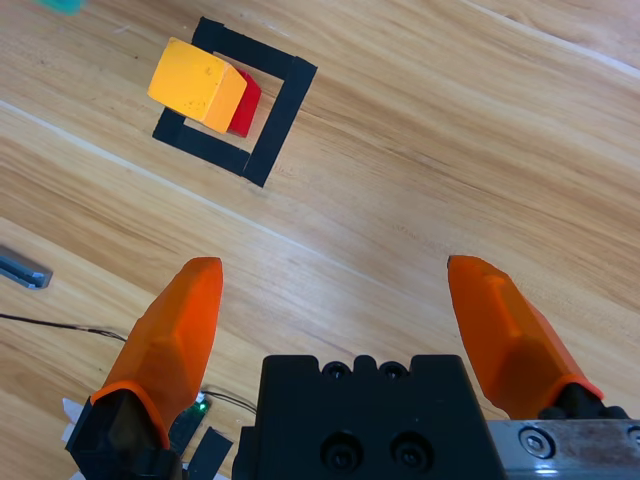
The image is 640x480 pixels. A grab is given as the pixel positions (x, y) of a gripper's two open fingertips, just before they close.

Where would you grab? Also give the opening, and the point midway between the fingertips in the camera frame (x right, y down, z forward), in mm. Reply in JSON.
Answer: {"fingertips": [[157, 120], [260, 69]], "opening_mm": 79, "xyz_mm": [-75, -102, 261]}

